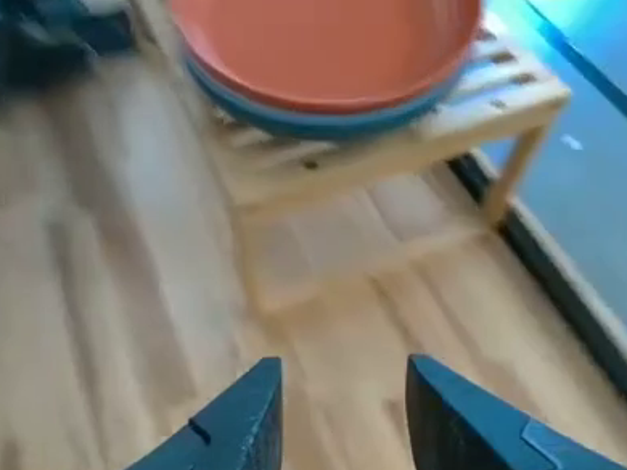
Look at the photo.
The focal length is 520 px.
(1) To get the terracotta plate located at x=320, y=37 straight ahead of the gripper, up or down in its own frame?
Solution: up
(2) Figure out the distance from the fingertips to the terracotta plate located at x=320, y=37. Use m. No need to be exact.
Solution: 0.30 meters
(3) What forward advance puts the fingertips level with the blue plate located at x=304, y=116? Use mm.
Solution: 213 millimeters
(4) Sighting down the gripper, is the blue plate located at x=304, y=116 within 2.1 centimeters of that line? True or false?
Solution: false
